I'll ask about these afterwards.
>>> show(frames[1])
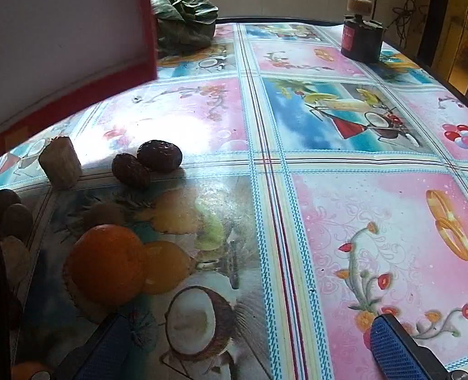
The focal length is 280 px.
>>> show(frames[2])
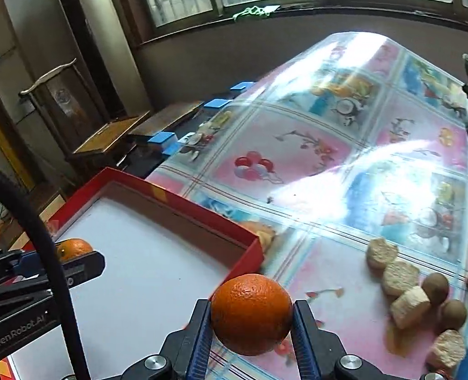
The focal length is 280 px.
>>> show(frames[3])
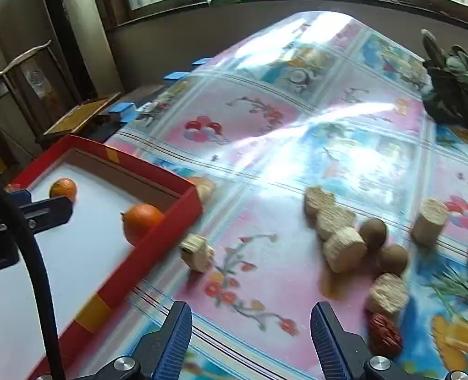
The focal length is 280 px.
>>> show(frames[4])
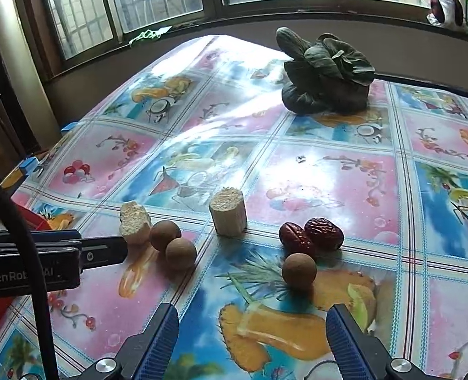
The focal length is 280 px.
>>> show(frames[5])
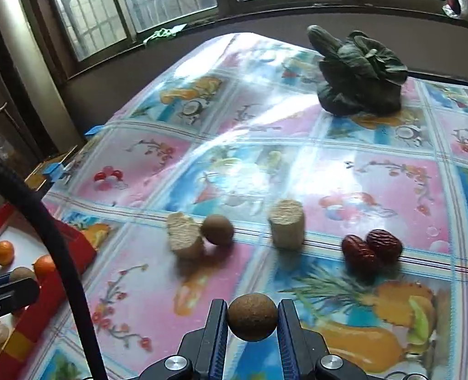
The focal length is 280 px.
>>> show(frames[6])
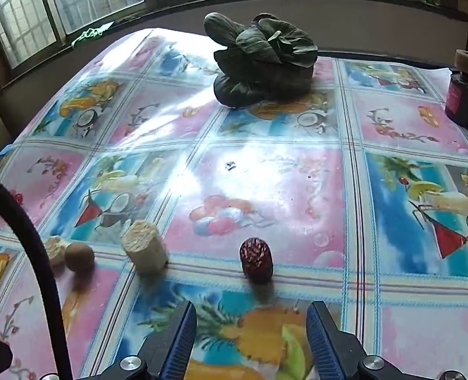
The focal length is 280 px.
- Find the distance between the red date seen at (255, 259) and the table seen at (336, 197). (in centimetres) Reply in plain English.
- The vector from the red date seen at (255, 259) to the table seen at (336, 197) has a length of 8.7 cm.
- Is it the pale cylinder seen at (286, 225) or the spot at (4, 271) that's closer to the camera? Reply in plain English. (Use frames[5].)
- In the depth comparison of the pale cylinder seen at (286, 225) and the spot at (4, 271), the closer one is the pale cylinder seen at (286, 225).
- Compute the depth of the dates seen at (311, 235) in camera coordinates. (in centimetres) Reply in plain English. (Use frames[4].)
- The dates seen at (311, 235) appears at a camera distance of 18.2 cm.
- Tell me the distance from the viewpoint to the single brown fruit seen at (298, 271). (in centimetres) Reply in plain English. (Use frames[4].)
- Along the camera's viewing axis, the single brown fruit seen at (298, 271) is 15.8 cm out.
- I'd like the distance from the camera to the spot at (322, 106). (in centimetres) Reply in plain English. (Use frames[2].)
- From where the picture was taken, the spot at (322, 106) is about 36.0 cm away.
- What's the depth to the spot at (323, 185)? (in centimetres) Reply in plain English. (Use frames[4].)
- The spot at (323, 185) is at a depth of 24.2 cm.
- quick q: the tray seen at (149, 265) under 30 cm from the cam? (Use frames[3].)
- yes
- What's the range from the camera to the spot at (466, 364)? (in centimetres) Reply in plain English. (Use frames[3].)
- The spot at (466, 364) is at a depth of 10.8 cm.
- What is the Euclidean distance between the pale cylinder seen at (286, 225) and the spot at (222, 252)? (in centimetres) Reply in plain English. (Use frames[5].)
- A string stretched from the pale cylinder seen at (286, 225) to the spot at (222, 252) would measure 5.8 cm.
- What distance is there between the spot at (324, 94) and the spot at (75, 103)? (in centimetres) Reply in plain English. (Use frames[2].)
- The distance separating the spot at (324, 94) and the spot at (75, 103) is roughly 160.3 cm.
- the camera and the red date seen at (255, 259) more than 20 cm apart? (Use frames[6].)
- no
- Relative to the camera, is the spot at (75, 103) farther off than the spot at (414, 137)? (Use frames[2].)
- yes
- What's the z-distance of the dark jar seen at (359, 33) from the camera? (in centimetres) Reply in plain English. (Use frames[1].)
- In camera coordinates, the dark jar seen at (359, 33) has a depth of 31.1 cm.
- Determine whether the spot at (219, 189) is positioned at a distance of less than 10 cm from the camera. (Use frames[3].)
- no
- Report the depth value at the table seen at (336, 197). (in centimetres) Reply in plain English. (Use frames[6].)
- Along the camera's viewing axis, the table seen at (336, 197) is 20.2 cm out.
